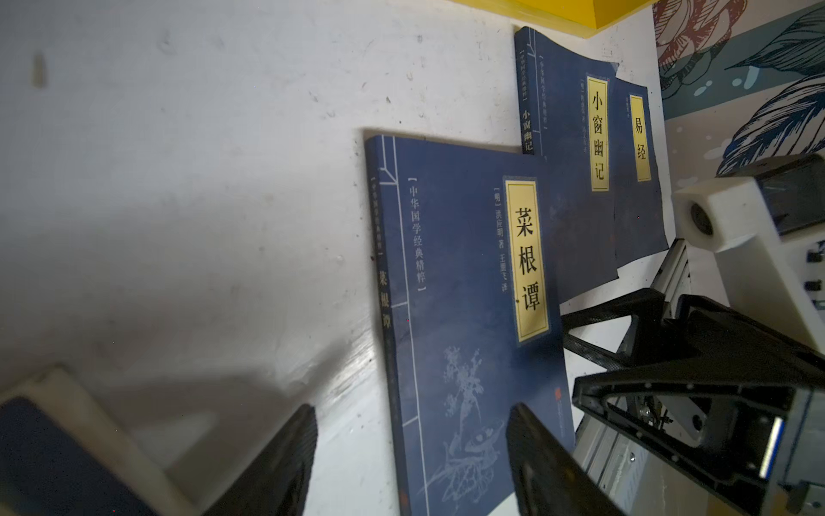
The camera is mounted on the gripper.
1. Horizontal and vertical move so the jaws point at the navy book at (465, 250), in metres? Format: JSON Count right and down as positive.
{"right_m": 0.030, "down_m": -0.020}
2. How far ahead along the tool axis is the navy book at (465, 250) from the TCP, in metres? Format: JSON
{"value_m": 0.076}
